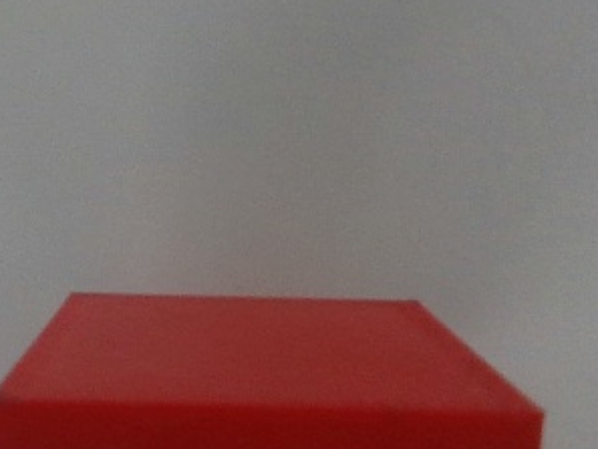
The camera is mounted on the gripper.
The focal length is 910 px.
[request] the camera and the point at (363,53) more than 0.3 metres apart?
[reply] No.
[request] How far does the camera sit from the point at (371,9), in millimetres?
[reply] About 173 millimetres.
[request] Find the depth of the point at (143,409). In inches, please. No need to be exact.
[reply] About 3 inches.
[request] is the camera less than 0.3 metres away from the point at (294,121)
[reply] Yes.
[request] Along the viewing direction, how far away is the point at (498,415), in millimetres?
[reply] About 94 millimetres.
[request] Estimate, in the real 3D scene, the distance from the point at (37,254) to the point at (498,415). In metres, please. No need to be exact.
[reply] About 0.10 metres.
